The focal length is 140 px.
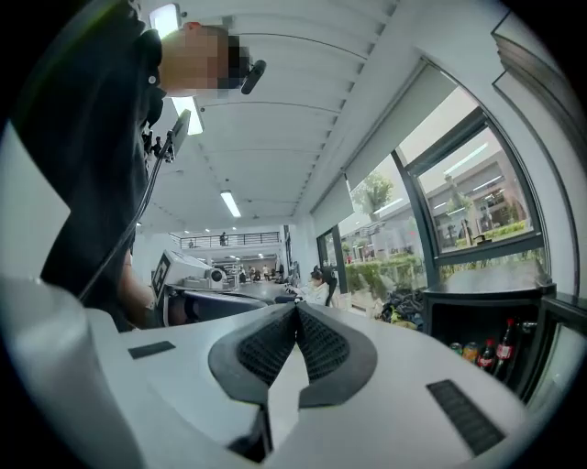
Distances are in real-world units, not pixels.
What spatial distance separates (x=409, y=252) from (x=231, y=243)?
407.0 centimetres

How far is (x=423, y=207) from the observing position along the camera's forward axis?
0.917m

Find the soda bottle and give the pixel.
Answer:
[506,343]

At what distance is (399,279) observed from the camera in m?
1.239

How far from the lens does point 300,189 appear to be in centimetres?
297.6

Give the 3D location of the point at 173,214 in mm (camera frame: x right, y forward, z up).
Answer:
(-3363, 3082, 524)

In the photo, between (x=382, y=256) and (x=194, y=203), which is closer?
(x=382, y=256)

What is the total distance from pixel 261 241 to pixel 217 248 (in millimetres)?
1370

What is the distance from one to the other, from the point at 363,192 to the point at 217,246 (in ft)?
13.153

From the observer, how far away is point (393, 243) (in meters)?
1.310

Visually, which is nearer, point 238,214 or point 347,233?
point 347,233

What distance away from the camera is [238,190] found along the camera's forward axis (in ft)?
8.846

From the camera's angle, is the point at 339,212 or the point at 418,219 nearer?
the point at 418,219

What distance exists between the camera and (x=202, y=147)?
1.532 m

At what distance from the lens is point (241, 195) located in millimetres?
2915

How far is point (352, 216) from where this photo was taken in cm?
197.5

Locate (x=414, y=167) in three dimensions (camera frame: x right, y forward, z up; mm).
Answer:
(1055, 937, 594)

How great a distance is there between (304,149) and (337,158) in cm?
52.7
